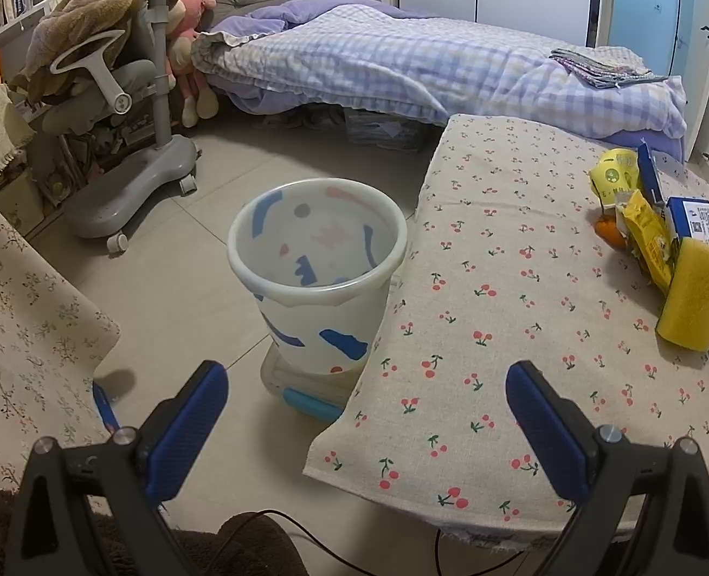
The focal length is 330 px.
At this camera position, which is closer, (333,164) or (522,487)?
(522,487)

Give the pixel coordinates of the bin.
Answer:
(317, 277)

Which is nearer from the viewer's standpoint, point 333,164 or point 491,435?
point 491,435

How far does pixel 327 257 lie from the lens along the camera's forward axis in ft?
1.557

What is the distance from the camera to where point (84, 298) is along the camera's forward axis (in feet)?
1.375

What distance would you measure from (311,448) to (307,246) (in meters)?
0.306

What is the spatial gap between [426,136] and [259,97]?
2.130 ft

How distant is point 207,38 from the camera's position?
3.257ft

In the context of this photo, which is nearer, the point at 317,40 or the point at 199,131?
the point at 317,40

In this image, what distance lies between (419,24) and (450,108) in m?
0.835

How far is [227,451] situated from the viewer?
1.544 feet

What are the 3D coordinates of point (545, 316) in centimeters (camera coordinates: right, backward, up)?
(14.5, -22.5, -2.3)

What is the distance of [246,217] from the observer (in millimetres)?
355

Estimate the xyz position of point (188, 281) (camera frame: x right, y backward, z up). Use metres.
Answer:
(-0.395, -0.728, 0.012)

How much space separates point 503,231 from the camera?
29.5cm

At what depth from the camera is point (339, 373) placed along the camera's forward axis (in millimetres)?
418

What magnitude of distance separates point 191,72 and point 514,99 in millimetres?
1373

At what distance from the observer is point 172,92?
123.1cm
